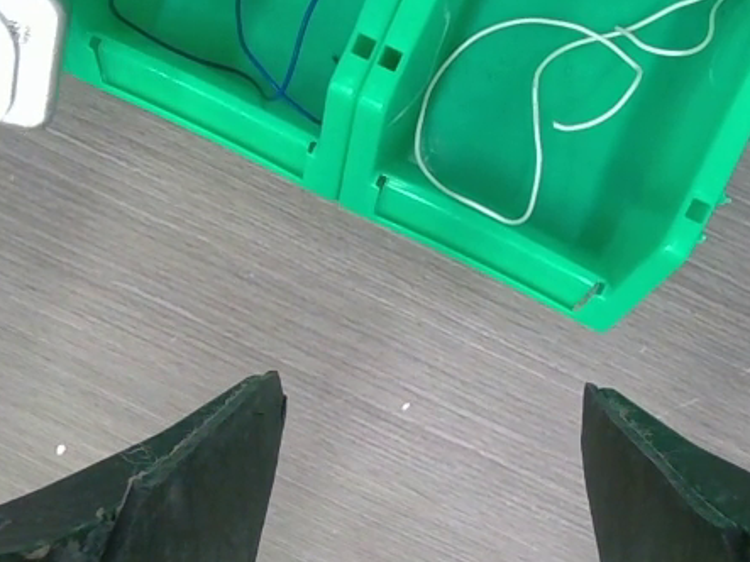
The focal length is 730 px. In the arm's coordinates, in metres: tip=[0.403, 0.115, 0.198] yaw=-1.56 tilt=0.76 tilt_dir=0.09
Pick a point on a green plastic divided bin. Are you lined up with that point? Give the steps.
Green plastic divided bin: pixel (640, 168)
Where the gripper would land, going straight down: (466, 298)
Error right in the image ≈ 0.071 m
Error up in the image ≈ 0.057 m
Image right, in the arm's axes = (cos(yaw), sin(yaw)) = (cos(-1.56), sin(-1.56)) = (0.011, -1.000)
Image up, in the arm's axes = (-sin(yaw), cos(yaw)) = (1.000, 0.011)
Move = error right * image right + error up * image up = 0.071 * (0.011, -1.000) + 0.057 * (1.000, 0.011) = (0.058, -0.070) m
Target = tip + move = (0.403, 0.115) + (0.058, -0.070) = (0.461, 0.045) m
Distance to move = sqrt(0.058^2 + (-0.070)^2) = 0.091 m
Lined up (within 0.02 m)? 0.091 >= 0.02, so no
